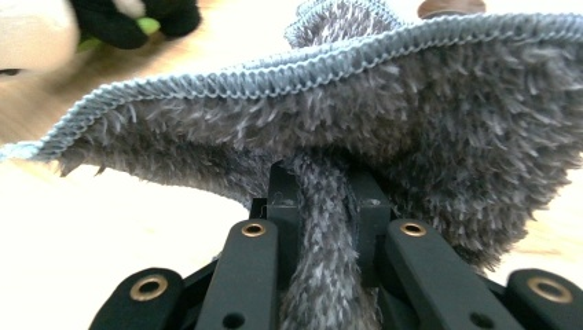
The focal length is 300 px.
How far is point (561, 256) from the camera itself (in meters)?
0.130

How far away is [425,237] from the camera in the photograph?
68 millimetres

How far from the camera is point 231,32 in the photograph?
288 millimetres

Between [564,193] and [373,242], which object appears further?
[564,193]

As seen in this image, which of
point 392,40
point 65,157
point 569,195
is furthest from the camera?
point 569,195

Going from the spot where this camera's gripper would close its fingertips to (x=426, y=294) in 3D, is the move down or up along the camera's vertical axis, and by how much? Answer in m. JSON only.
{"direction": "down", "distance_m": 0.017}

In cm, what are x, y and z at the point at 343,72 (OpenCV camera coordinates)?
(1.2, -2.1, 6.9)

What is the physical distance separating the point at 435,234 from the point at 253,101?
0.054 metres

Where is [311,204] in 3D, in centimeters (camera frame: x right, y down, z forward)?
(0.6, 1.1, 8.4)

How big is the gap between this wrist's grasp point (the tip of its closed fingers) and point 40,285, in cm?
18.9

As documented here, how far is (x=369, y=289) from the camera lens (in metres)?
0.079

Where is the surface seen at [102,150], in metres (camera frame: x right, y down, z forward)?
(-0.054, -0.004, 0.085)

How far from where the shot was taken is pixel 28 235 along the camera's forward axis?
0.206 metres

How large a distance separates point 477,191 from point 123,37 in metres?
0.287

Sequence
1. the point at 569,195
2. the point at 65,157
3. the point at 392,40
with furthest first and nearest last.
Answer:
the point at 569,195, the point at 65,157, the point at 392,40

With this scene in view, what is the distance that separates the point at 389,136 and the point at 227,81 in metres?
0.047

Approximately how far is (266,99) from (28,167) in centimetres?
27.5

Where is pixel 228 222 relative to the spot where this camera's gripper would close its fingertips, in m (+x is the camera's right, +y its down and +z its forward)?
(-0.045, 0.027, 0.064)

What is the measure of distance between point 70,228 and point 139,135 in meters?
0.167

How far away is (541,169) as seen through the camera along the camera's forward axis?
0.248 ft

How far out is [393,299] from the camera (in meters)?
0.067

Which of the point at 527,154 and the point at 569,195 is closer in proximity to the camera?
the point at 527,154

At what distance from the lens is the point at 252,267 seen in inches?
2.32

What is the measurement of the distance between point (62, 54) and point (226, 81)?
0.785 feet

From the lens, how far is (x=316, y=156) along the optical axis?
91 millimetres

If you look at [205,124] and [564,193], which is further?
[564,193]

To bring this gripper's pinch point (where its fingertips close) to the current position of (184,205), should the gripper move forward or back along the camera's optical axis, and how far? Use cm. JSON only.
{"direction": "forward", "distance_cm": 7.7}
